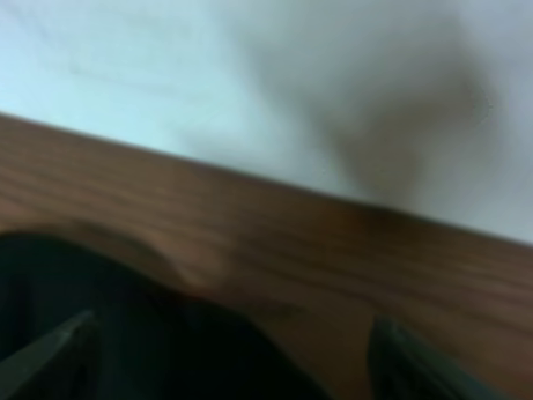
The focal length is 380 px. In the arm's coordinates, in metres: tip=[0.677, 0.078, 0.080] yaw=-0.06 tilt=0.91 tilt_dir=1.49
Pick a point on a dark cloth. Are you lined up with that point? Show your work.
Dark cloth: pixel (190, 362)
Where the gripper would land, going straight down: (229, 367)
Error right in the image ≈ -0.017 m
Error up in the image ≈ 0.002 m
Image right, in the arm's axes = (cos(yaw), sin(yaw)) = (cos(-0.06), sin(-0.06)) = (0.998, -0.060)
Image up, in the arm's axes = (-sin(yaw), cos(yaw)) = (0.060, 0.998)
Move = error right × image right + error up × image up = -0.017 × (0.998, -0.060) + 0.002 × (0.060, 0.998) = (-0.017, 0.003) m
New position = tip + move = (0.677, 0.078) + (-0.017, 0.003) = (0.660, 0.081) m
Length of the move = √((-0.017)² + 0.003²) = 0.017 m
Lined up (within 0.02 m)? 0.017 < 0.02, so yes
